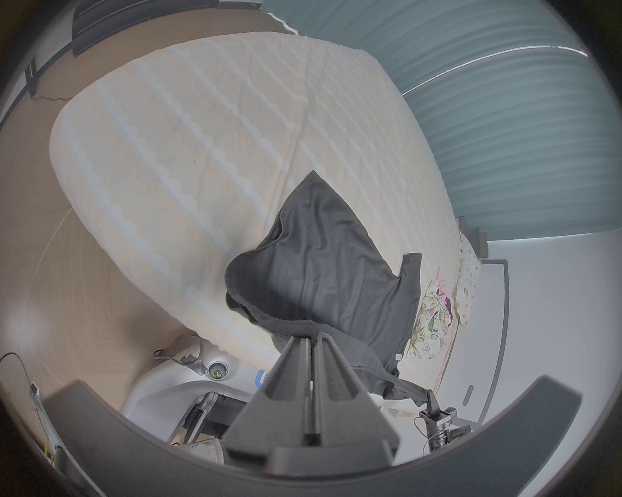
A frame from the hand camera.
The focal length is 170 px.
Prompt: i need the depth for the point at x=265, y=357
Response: About 0.23m.

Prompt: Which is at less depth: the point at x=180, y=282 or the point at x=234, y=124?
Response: The point at x=180, y=282.

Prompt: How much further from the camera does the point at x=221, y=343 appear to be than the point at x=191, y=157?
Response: About 0.03m.

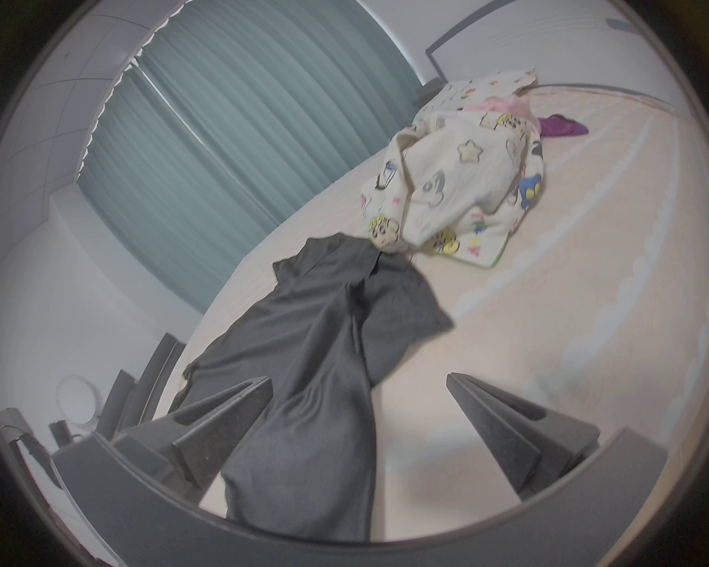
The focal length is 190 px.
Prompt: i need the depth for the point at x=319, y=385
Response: About 0.15m.

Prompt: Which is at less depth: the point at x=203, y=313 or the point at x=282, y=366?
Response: The point at x=282, y=366.

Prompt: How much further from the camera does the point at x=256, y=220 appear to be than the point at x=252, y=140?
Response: About 0.40m.

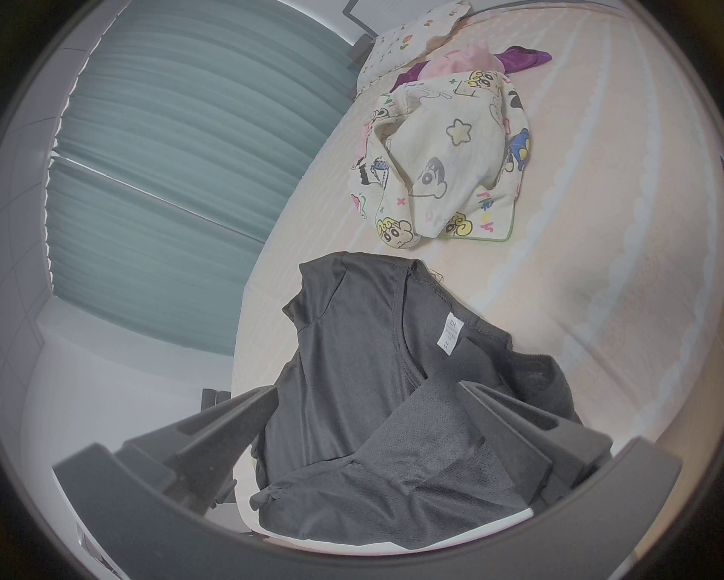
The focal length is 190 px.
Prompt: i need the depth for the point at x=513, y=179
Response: About 0.13m.

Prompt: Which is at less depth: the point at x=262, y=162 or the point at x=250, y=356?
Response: The point at x=250, y=356.

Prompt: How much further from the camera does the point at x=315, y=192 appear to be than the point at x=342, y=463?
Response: About 0.47m.

